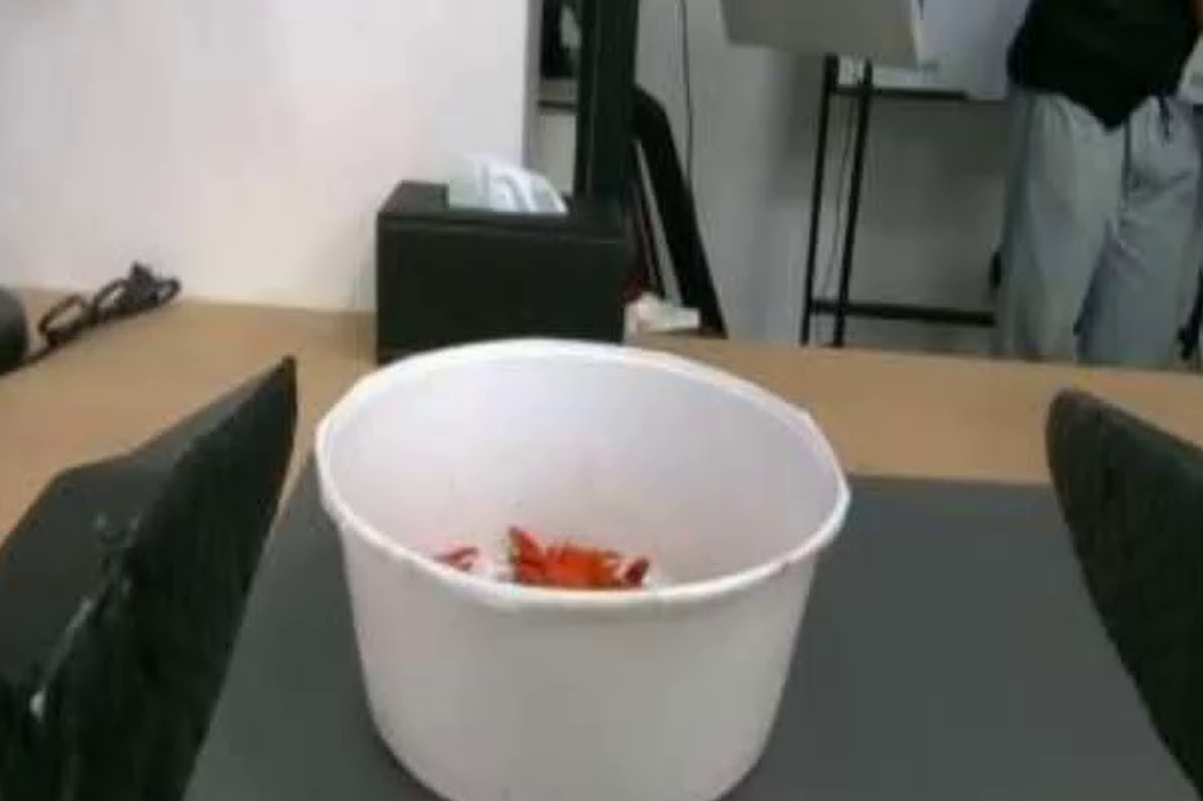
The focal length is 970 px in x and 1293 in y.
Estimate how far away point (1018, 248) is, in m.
2.204
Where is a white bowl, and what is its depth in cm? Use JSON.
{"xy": [586, 600], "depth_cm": 32.6}
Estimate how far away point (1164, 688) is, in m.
0.103
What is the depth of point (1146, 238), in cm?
218.0
